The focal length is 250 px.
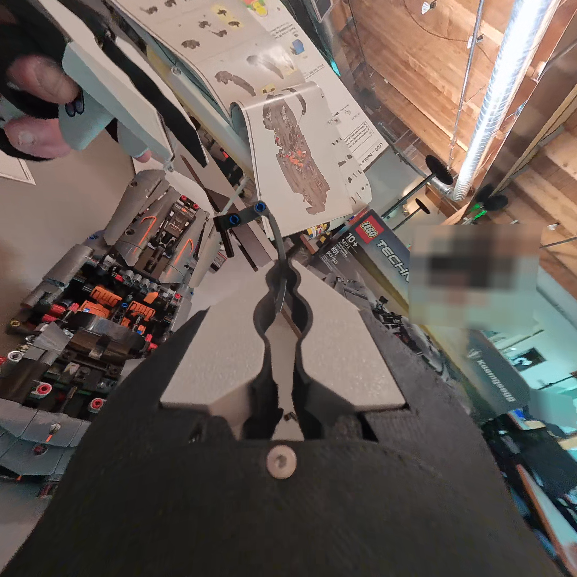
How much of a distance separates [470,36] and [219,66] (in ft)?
16.28

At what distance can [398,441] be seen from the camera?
5.7 cm

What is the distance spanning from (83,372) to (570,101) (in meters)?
4.24

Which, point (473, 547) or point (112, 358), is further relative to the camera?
point (112, 358)

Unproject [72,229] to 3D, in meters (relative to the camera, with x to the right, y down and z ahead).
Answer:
(-0.253, -0.069, 0.291)

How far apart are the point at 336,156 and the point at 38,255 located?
0.47 m

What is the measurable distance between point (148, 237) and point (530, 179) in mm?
6183

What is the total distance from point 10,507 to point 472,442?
9.60 inches

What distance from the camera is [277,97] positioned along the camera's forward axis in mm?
395

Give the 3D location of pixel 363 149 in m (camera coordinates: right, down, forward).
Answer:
(0.154, -0.285, 0.521)

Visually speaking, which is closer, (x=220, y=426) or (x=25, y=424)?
(x=220, y=426)

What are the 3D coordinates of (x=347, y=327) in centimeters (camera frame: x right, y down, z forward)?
(2.0, 1.3, 8.8)

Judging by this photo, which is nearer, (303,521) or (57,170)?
(303,521)

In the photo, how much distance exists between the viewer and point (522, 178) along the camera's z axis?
4438 mm

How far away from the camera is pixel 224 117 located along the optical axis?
1.311 ft

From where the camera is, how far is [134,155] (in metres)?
0.21

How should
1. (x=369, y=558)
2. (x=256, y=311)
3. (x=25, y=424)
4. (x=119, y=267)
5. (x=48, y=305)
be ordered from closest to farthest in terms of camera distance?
(x=369, y=558) → (x=256, y=311) → (x=25, y=424) → (x=48, y=305) → (x=119, y=267)

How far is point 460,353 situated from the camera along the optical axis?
16.12 inches

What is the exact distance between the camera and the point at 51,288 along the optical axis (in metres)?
0.20

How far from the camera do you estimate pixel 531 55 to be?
2077mm

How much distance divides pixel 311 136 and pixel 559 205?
19.254 feet

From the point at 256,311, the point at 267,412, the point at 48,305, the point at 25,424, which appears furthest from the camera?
the point at 267,412

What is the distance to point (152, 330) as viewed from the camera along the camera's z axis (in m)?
0.26
